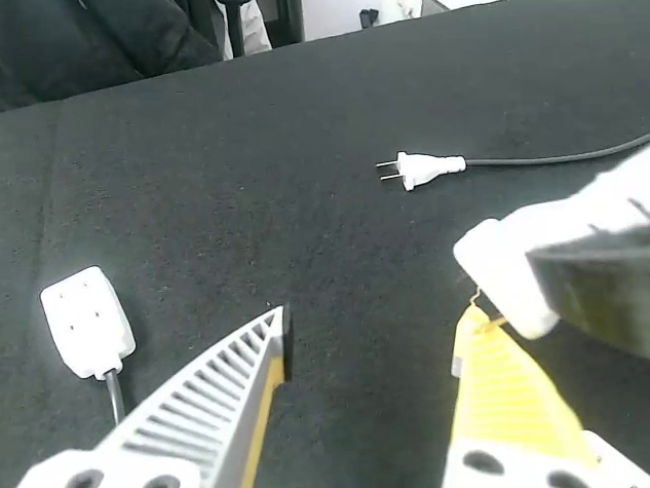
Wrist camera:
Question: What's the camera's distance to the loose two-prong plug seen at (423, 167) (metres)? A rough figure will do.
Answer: About 0.29 metres from the camera.

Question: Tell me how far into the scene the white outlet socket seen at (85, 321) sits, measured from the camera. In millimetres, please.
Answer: That's 220 millimetres.

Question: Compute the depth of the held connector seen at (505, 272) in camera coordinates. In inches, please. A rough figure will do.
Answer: Estimated at 4 inches.

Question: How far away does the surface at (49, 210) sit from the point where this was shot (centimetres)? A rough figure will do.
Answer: Roughly 30 centimetres.

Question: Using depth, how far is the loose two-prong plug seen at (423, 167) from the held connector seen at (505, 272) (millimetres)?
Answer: My estimate is 190 millimetres.

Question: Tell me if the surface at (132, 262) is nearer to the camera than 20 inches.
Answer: Yep

